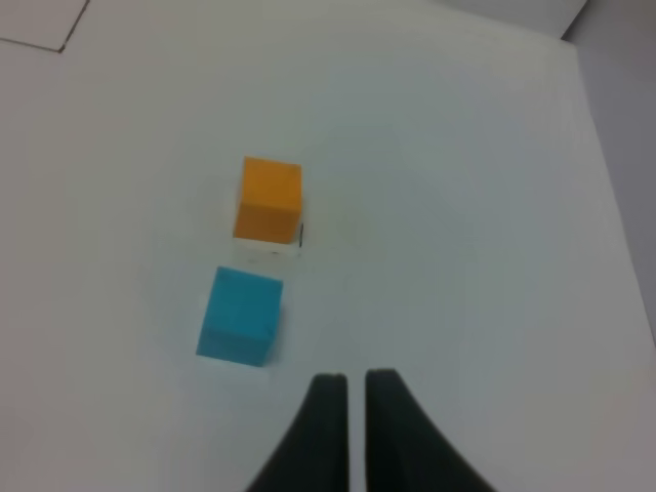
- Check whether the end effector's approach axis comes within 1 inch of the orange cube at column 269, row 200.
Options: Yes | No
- No
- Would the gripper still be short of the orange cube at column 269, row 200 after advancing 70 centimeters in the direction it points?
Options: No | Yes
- No
